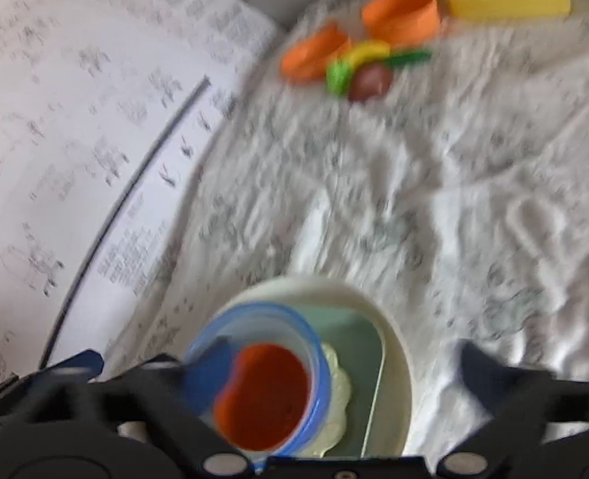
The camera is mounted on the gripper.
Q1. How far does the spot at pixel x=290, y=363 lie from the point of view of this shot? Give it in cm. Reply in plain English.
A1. Somewhere near 22.9 centimeters.

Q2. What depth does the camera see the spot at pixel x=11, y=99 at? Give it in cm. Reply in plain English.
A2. It's about 44.1 centimeters away.

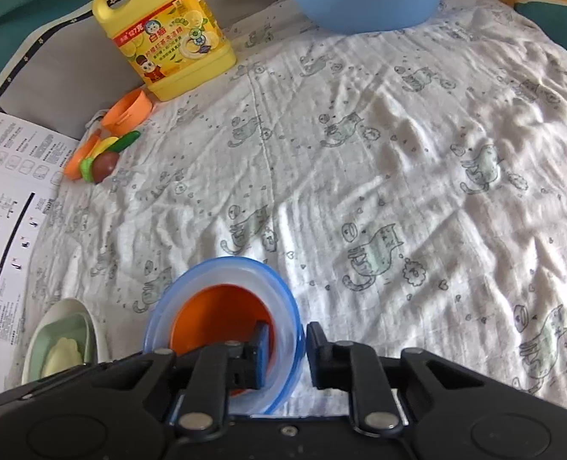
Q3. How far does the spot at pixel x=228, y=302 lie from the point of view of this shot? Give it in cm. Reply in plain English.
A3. Somewhere near 16.5 centimeters.

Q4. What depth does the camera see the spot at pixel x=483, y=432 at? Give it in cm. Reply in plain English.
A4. It's about 4.2 centimeters away.

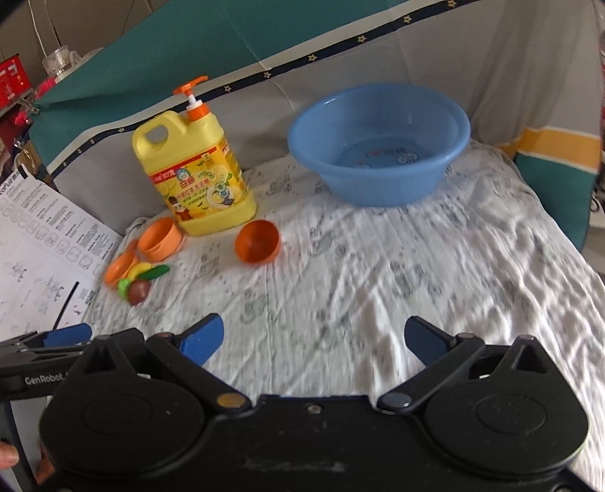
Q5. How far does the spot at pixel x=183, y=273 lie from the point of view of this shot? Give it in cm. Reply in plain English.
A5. Somewhere near 43.0 centimeters.

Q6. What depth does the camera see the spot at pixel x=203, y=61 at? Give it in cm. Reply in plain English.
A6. It's about 40.9 centimeters away.

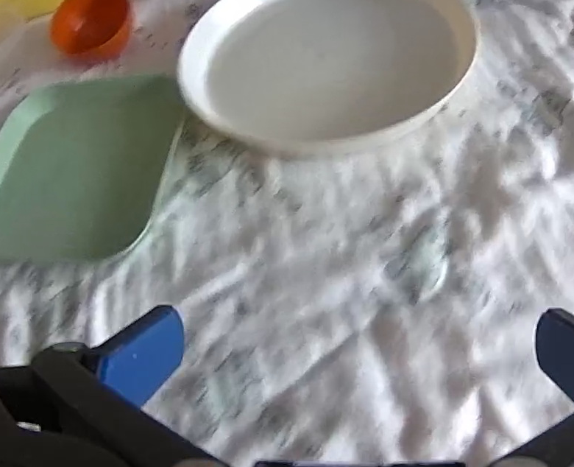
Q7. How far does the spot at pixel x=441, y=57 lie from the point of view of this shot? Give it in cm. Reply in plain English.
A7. Somewhere near 32.1 centimeters.

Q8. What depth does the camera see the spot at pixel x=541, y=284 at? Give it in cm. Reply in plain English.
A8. It's about 22.9 centimeters away.

